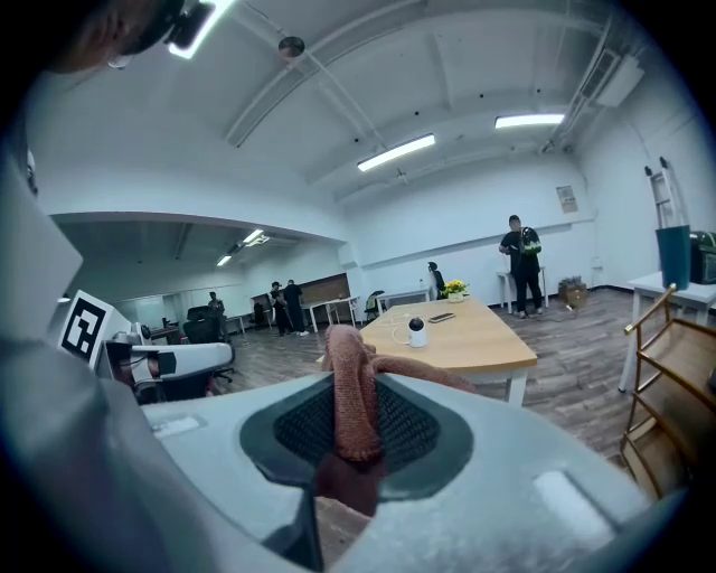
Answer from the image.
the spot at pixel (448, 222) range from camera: 10ft
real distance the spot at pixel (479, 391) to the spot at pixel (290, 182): 12ft
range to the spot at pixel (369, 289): 14ft
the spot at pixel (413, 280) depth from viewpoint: 12ft
